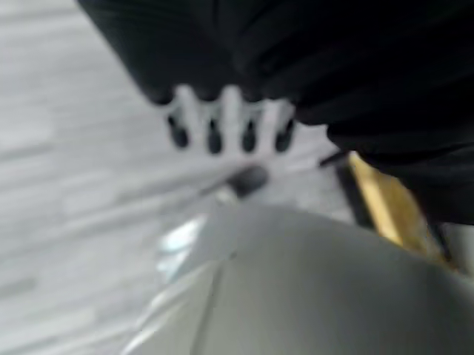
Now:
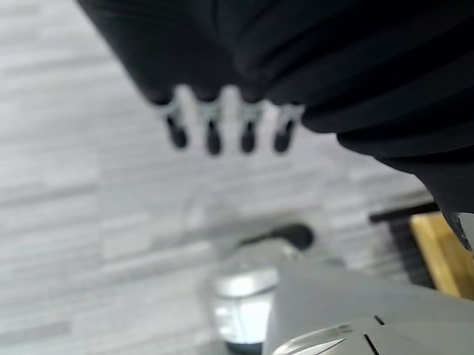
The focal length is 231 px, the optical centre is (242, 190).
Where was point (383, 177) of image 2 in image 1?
hidden
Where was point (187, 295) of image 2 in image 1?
[149, 243]
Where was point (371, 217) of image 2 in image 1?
[320, 162]
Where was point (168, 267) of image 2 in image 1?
[128, 218]
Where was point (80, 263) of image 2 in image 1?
[33, 222]
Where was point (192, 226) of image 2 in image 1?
[150, 179]
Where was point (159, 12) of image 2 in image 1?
on the gripper
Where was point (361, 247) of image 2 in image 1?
[310, 188]
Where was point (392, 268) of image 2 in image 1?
[338, 204]
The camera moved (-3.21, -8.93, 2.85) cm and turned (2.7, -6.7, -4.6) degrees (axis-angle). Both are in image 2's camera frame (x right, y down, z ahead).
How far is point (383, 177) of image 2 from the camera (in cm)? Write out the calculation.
Match in image 1: hidden, so can't triangulate
Estimated depth ≈ 56.1 cm
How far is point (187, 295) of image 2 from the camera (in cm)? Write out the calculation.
Match in image 1: (149, 243)
Lens distortion: small
Corrected for the turn = (149, 243) rotated by (-2.7, 6.7, 4.6) degrees = (174, 246)
Disparity in y = 246 - 295 = -49 px
Pixels from centre = 246 - 190 = 56 px
Depth = (focal length × move down - pixels from centre × move ahead) / disparity = (231 × (-8.93) - 56 × 2.85) / (-49) = (-2062.83 - 159.6) / (-49) = -2222.43 / (-49) = 45.4 cm
